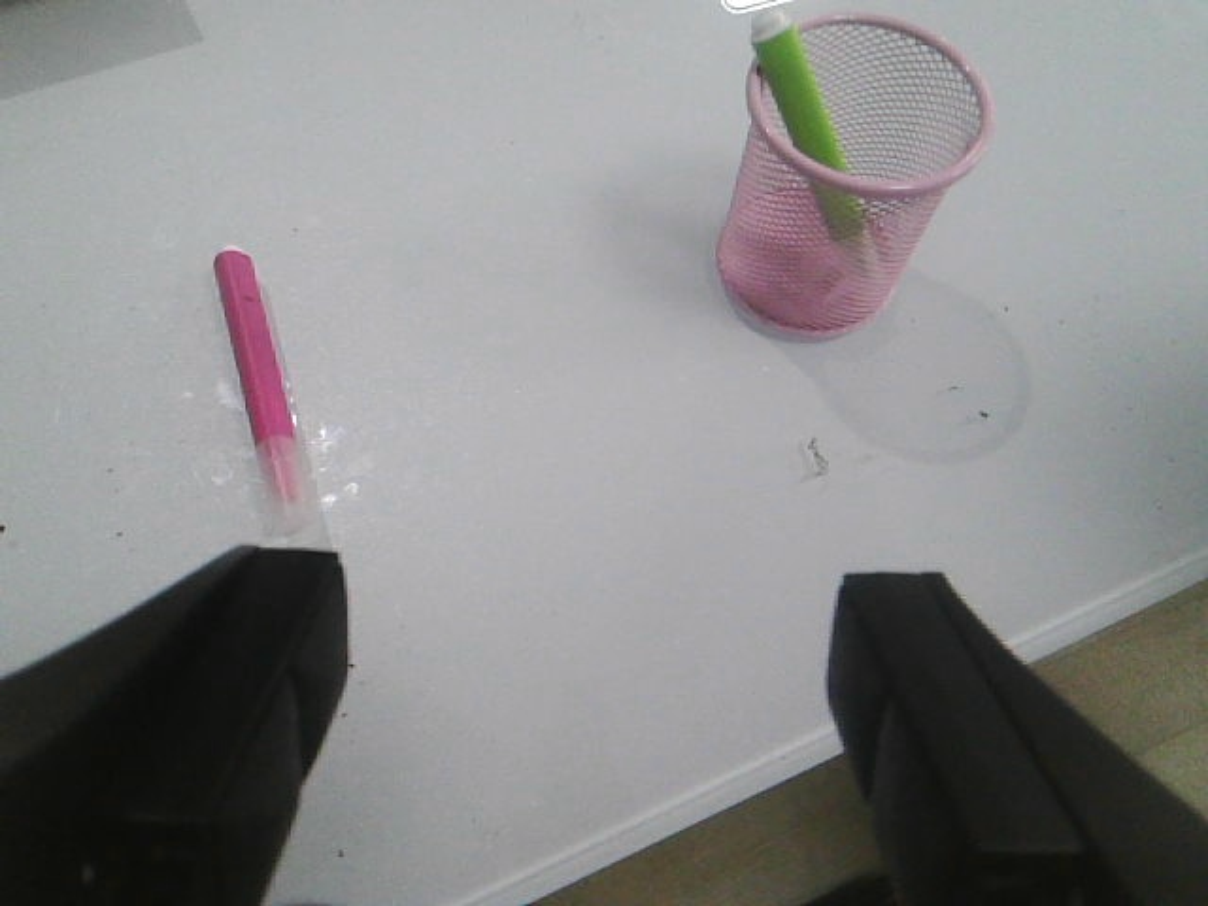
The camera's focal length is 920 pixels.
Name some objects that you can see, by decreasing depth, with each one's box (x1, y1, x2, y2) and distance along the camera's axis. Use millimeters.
pink marker: [213, 247, 313, 534]; 368 mm
pink mesh cup: [717, 15, 993, 338]; 354 mm
green marker: [751, 9, 863, 240]; 321 mm

